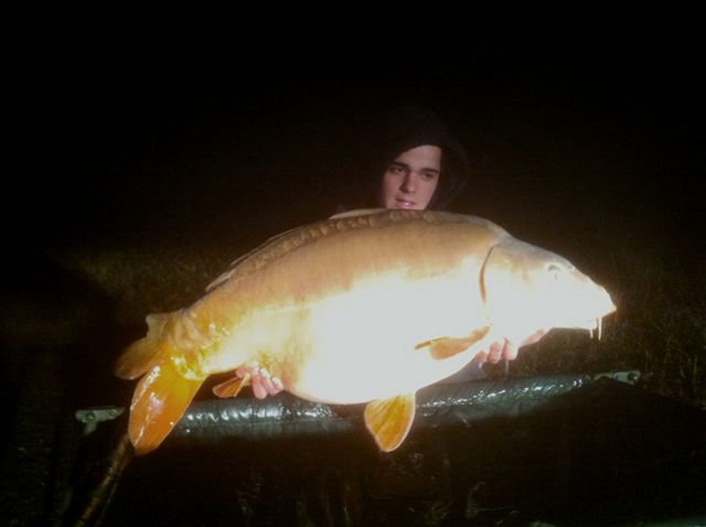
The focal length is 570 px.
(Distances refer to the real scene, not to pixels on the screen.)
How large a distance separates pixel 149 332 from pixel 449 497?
972mm

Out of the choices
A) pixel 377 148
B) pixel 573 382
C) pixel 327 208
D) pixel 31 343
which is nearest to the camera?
pixel 573 382

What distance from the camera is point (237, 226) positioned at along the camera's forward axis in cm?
582

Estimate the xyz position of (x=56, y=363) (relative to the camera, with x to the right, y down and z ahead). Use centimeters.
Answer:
(-139, 47, 270)

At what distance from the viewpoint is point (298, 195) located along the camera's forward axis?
6.74 m

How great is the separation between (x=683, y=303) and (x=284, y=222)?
3.85 meters

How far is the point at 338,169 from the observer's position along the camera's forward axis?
7.03 m

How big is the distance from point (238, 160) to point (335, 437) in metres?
6.24

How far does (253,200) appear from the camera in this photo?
21.7ft

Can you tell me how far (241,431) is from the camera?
1.82 metres

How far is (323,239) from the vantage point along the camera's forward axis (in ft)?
3.77

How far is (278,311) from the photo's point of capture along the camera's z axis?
113 cm

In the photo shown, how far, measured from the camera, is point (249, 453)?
1805 mm

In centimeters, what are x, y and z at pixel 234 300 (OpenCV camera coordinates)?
(-23, 7, 113)

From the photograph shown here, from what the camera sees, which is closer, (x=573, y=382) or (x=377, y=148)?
(x=573, y=382)

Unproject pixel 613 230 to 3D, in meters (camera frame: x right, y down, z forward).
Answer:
(2.28, -0.28, 5.01)

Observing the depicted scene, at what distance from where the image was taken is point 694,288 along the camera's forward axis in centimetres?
365

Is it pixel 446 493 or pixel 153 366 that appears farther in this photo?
pixel 446 493

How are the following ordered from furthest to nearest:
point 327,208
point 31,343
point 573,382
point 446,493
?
point 327,208 → point 31,343 → point 573,382 → point 446,493

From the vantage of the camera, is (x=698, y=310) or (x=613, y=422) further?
(x=698, y=310)

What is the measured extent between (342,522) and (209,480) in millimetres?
439

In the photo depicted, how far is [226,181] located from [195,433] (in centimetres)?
564

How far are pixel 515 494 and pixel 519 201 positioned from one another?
4.84m
